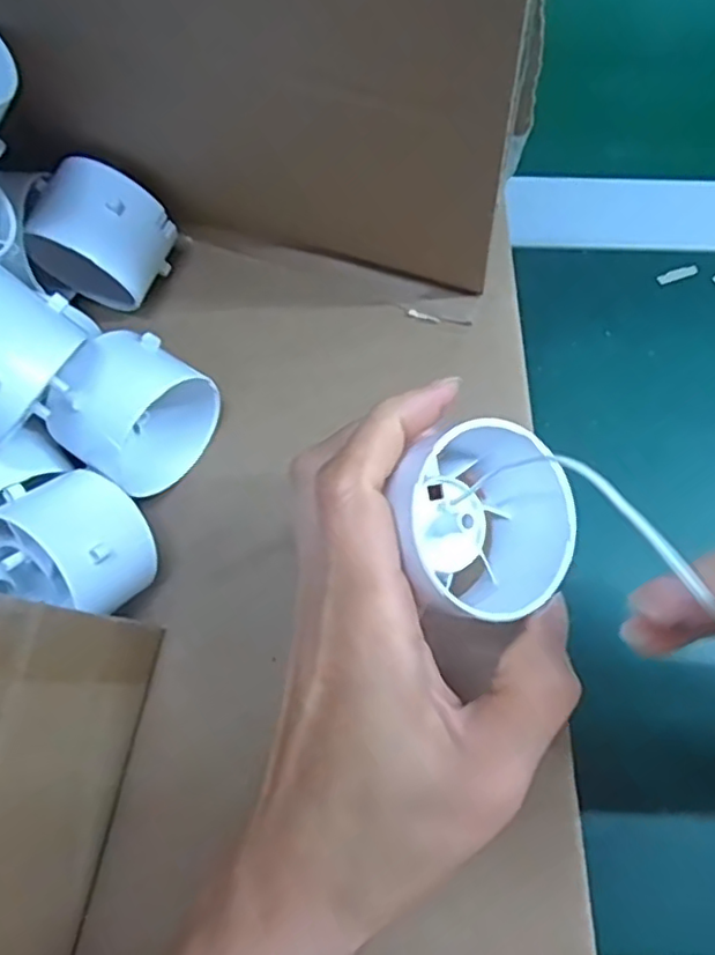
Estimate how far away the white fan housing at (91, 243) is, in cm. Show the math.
Edges: (40, 192), (168, 273)
Actual size: about 5.9 cm
Apparent size = sqrt((168 - 40)^2 + (273 - 192)^2) = 151 px
Focal length: about 720 px
Distance = focal length * actual size / apparent size = 720 * 5.9 / 151 = 28.1 cm
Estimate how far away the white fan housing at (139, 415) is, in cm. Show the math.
Edges: (68, 360), (197, 462)
Actual size: about 5.9 cm
Apparent size = sqrt((197 - 68)^2 + (462 - 360)^2) = 164 px
Distance = focal length * actual size / apparent size = 720 * 5.9 / 164 = 25.9 cm
